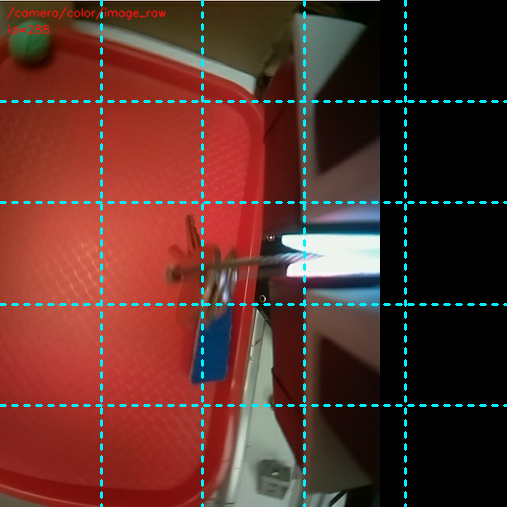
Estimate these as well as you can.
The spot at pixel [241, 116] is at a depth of 0.28 meters.
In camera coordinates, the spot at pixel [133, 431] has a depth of 0.22 meters.
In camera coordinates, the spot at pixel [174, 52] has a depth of 0.27 meters.
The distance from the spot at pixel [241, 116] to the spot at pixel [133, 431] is 0.33 meters.
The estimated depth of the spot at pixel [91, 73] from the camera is 0.25 meters.
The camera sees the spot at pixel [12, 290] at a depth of 0.21 meters.
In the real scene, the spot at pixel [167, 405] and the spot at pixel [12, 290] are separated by 0.16 meters, point to point.
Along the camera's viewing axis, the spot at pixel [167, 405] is 0.22 meters out.
